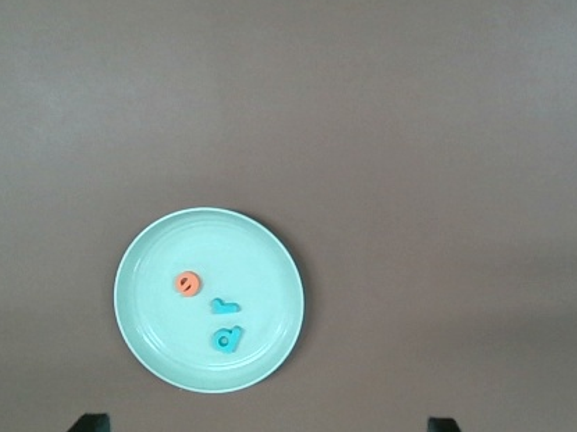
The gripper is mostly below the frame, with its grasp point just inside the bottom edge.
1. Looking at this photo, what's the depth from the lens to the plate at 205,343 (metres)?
0.584
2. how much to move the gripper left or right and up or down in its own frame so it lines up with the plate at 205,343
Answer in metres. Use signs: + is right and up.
(-0.099, -0.108)
